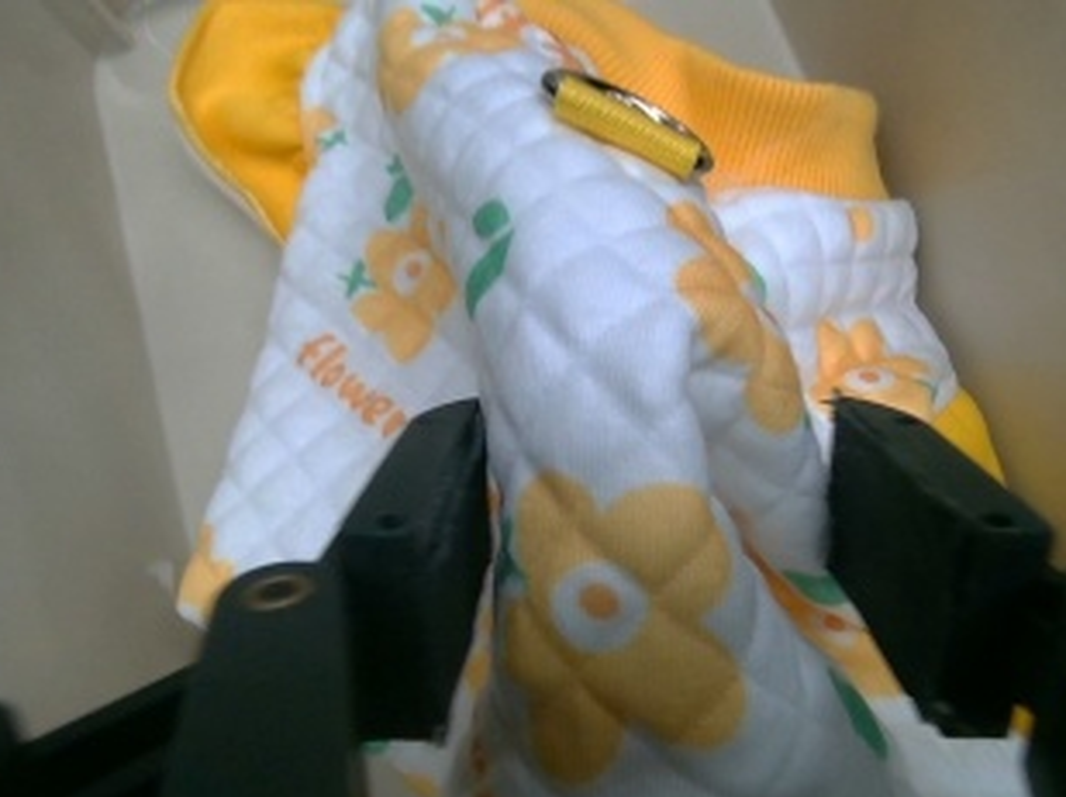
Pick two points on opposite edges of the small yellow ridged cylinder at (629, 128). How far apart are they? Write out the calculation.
True size ≈ 2.0 cm
Edge pixels: (556, 92), (695, 161)
Size in pixels = √((695 - 556)² + (161 - 92)²) = 155 px
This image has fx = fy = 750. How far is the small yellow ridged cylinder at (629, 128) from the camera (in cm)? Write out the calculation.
Depth = focal length × true size / size in pixels = 750 × 2.0 / 155 = 9.7 cm
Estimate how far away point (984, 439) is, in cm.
15.6
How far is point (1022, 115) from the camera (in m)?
0.129
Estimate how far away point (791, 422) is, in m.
0.082
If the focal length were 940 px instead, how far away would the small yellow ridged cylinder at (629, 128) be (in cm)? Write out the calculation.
Depth = focal length × true size / size in pixels = 940 × 2.0 / 155 = 12.1 cm
